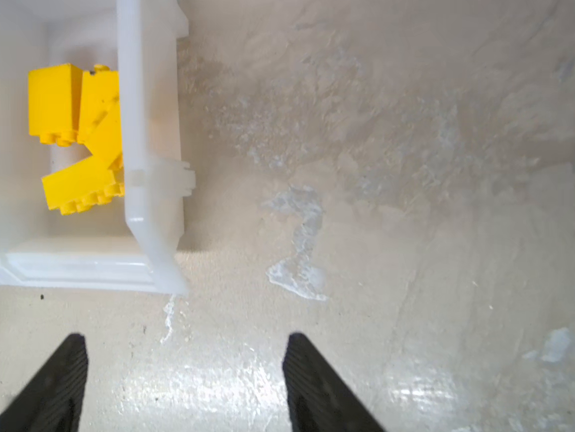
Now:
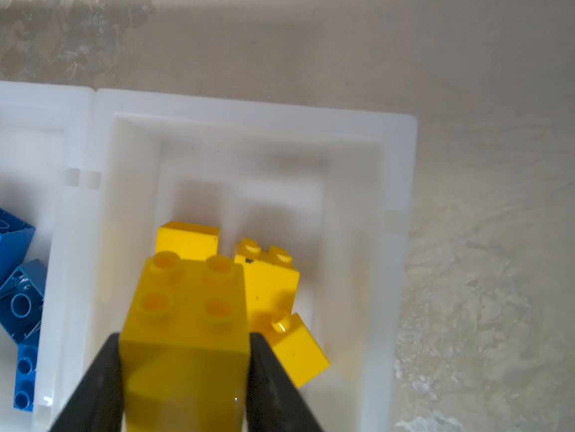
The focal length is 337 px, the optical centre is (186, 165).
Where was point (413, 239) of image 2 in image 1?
[251, 38]
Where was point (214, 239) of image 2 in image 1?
[66, 67]
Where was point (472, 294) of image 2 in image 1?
[308, 70]
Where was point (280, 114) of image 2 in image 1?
out of view
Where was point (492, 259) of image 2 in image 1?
[320, 33]
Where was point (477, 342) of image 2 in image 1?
[319, 111]
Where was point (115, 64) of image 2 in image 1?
out of view
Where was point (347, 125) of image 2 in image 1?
out of view
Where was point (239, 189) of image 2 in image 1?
[107, 42]
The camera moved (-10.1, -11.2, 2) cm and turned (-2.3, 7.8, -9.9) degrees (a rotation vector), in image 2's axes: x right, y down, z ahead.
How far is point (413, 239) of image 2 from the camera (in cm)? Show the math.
Same point in image 1: (251, 38)
Lens distortion: small, but non-square pixels can throw off triangulation
Depth ≈ 18.5 cm
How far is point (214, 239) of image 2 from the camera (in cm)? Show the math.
Same point in image 1: (66, 67)
Lens distortion: small, but non-square pixels can throw off triangulation
Depth ≈ 17.2 cm
